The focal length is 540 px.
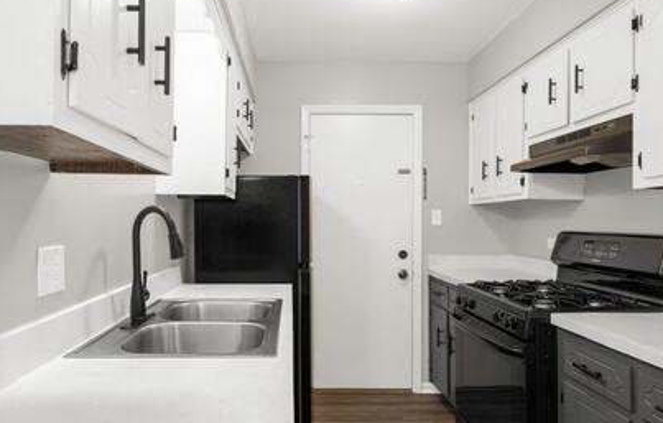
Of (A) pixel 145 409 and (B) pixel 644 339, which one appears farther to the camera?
(B) pixel 644 339

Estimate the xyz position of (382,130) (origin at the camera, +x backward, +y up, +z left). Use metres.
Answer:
(-4.04, 0.59, -0.38)

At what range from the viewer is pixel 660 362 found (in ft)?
4.63

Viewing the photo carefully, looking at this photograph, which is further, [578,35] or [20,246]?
[578,35]

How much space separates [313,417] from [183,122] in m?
2.08

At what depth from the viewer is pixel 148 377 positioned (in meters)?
1.16

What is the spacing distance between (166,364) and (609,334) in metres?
1.31

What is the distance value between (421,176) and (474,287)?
1408 mm

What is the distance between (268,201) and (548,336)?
5.58 feet

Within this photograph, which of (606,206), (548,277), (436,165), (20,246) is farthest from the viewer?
(436,165)

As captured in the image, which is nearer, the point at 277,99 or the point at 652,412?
the point at 652,412

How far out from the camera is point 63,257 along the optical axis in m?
1.42

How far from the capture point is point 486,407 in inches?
96.3

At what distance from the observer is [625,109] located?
2156mm

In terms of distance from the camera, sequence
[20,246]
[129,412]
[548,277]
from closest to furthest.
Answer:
[129,412] < [20,246] < [548,277]

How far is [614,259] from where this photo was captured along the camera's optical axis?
2415mm

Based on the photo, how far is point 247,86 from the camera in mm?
3363

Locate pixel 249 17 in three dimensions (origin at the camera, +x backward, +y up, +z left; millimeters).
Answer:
(-3290, 1151, 487)

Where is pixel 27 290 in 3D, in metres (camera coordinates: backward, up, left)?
(-1.24, -0.18, 0.69)

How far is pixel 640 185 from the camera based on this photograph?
2015 mm

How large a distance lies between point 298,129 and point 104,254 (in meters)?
2.42

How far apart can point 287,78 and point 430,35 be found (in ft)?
3.61

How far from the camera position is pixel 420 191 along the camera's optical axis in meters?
3.99
